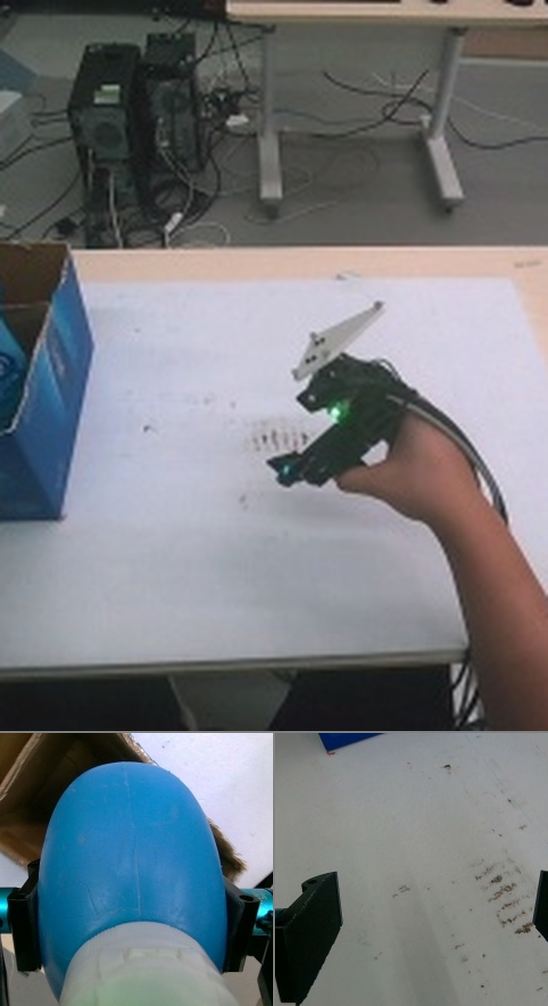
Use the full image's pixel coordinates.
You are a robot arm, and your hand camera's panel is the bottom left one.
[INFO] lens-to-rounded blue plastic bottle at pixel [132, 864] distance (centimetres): 7.5
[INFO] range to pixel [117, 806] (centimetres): 8.2
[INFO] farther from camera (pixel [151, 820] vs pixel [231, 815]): pixel [231, 815]
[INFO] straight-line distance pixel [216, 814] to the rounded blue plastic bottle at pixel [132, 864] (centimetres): 27.8
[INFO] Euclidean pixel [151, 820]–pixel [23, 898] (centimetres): 4.9
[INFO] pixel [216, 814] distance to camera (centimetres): 32.6
